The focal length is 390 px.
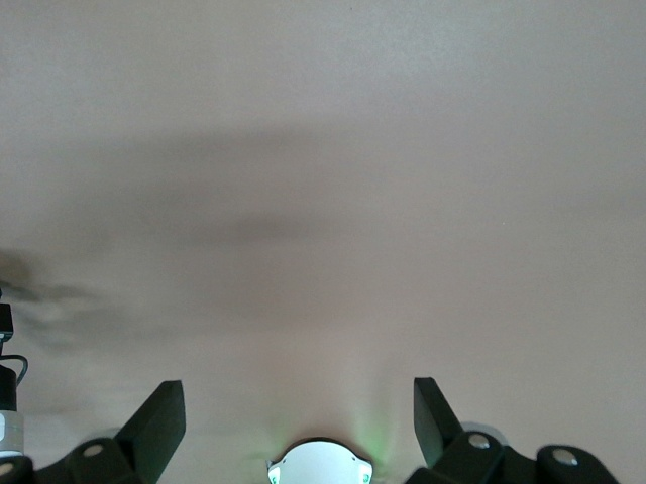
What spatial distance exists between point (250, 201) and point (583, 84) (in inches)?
17.17

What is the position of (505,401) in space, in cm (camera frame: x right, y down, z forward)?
(30.3, 26.7, 65.4)

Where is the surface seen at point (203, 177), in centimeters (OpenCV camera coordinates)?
(-16.1, -8.7, 51.5)

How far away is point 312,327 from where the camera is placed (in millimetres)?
603

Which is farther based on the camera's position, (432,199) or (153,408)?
(432,199)

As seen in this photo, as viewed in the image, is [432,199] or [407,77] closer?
[407,77]

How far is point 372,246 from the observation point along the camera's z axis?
549mm

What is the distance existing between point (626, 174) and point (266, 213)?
475 millimetres

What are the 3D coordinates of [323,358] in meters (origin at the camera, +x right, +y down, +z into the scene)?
(-0.003, 0.184, 0.625)

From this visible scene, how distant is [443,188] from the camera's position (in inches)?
20.29

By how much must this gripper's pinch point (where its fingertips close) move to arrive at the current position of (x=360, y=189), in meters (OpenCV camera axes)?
(0.057, -0.132, 0.354)

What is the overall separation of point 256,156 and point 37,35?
28.5 cm

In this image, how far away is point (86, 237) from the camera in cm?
55.0

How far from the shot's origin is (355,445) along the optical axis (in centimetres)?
69.9

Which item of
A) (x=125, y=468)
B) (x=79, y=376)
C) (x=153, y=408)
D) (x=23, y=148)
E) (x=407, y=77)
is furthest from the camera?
(x=79, y=376)

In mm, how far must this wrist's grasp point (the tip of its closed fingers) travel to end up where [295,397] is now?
535

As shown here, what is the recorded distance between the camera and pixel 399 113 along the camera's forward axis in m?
0.480

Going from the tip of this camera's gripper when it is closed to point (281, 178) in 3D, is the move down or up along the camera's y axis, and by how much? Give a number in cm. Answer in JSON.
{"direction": "up", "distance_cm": 14.5}

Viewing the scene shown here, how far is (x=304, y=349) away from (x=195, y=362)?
0.591 ft

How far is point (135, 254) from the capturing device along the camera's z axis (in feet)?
1.835

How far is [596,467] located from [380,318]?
50.6cm

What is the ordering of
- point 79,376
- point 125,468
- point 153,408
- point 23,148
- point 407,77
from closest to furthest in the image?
point 125,468 < point 153,408 < point 407,77 < point 23,148 < point 79,376

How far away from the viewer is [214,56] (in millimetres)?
459

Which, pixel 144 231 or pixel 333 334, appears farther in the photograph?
pixel 333 334

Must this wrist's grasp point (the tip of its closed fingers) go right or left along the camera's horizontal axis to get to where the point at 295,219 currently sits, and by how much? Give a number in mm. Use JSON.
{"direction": "left", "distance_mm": 31}

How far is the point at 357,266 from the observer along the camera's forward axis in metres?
0.562

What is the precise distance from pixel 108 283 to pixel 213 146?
26.9 cm
